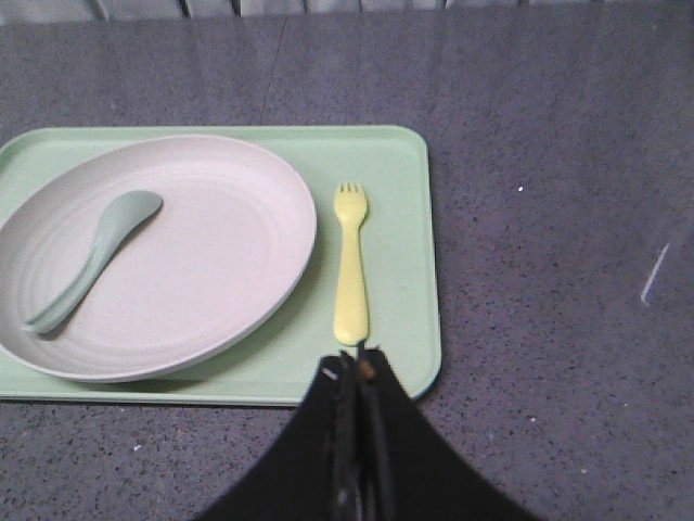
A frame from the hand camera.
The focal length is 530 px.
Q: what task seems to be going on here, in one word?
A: tidying
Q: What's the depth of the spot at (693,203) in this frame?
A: The spot at (693,203) appears at a camera distance of 40.4 cm.
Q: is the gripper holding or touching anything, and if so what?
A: it looks like its tips are at the handle end of the yellow fork.
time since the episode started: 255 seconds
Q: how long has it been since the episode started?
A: it's been 255 seconds since the episode started.
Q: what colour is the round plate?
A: pale pink
